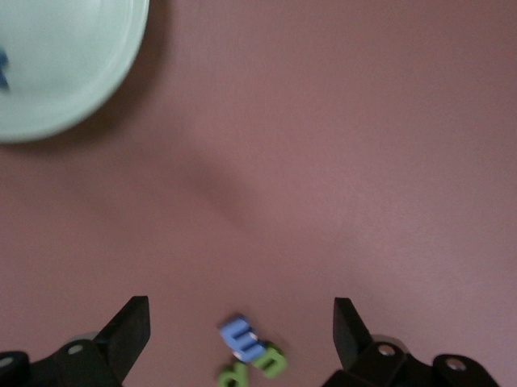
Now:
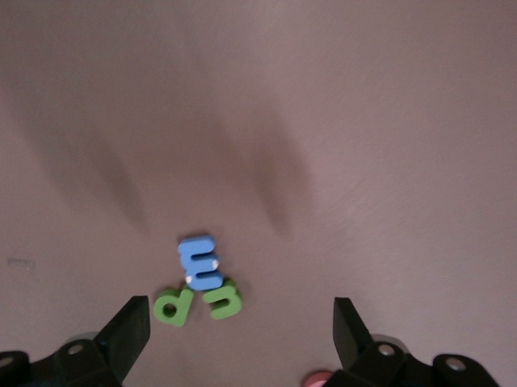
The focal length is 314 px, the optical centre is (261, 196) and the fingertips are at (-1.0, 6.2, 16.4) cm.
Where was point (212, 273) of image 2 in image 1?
[255, 345]
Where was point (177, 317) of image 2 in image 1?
out of view
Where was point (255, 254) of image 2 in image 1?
[281, 316]
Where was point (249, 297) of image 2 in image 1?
[289, 351]
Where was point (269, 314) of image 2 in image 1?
[310, 358]
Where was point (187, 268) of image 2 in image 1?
[233, 346]
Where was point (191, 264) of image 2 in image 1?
[235, 342]
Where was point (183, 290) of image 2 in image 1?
[236, 364]
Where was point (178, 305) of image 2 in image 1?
[236, 378]
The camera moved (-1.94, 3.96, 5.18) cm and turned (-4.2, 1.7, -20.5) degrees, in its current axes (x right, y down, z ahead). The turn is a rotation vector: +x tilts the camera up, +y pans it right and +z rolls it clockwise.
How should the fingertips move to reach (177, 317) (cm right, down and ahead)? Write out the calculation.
Same point in image 1: out of view, so can't triangulate
Depth by eye ≈ 22.1 cm
Right of the camera = (x - centre x) * depth / focal length = (177 - 261) * 22.1 / 314 = -5.9 cm
Down from the camera = (y - centre y) * depth / focal length = (317 - 196) * 22.1 / 314 = 8.5 cm
Offset = (right, down, depth) - fingertips = (-5.9, 8.5, 22.1) - (-1.0, 6.2, 16.4) = (-4.9, 2.3, 5.7) cm
Is that point where the fingertips would close? no
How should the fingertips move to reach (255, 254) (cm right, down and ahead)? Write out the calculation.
Same point in image 1: (281, 316)
Lens distortion: small
Corrected for the turn = (281, 316) rotated by (4.2, -1.7, 20.5) degrees = (233, 289)
Shift in y = 289 - 254 = 35 px
Pixels from centre = 289 - 196 = 93 px
Depth = (focal length * move down - pixels from centre * move ahead) / shift = (314 * 3.96 - 93 * 5.18) / 35 = (1243.44 - 481.74) / 35 = 761.7 / 35 = 21.8 cm
Right of the camera = (x - centre x) * depth / focal length = (255 - 261) * 21.8 / 314 = -0.4 cm
Down from the camera = (y - centre y) * depth / focal length = (254 - 196) * 21.8 / 314 = 4.0 cm
Offset = (right, down, depth) - fingertips = (-0.4, 4.0, 21.8) - (-1.0, 6.2, 16.4) = (0.6, -2.2, 5.4) cm
Is that point where the fingertips would close? no
